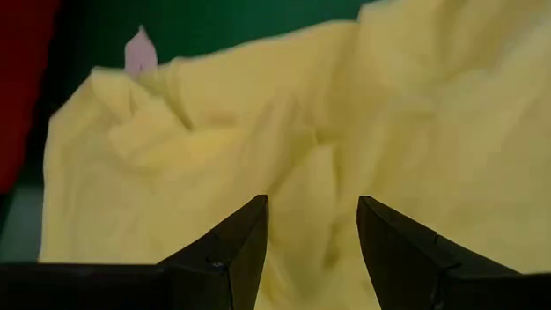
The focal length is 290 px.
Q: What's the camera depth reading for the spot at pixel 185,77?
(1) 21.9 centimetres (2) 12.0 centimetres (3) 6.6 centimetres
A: 1
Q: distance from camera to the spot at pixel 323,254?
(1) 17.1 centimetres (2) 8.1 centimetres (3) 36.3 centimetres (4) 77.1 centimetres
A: 1
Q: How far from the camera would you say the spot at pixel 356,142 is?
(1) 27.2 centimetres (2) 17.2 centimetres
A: 2
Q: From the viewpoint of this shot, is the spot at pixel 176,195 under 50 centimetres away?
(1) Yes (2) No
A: 1
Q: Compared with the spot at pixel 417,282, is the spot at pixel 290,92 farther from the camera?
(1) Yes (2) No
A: 1
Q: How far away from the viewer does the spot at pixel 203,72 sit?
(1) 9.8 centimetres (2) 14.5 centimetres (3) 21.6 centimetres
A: 3
